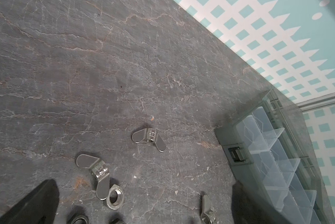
Please report the left/right offset of the silver nut at (115, 196) from the gripper. (in cm)
=> left 3.4
Relative to the claw's center line in the wrist camera, how far up or down is the silver nut at (115, 196), in cm?
=> down 12.5
how much further forward from the fingertips to the silver nut at (115, 196)
(in cm) Just the number.
=> 8.3
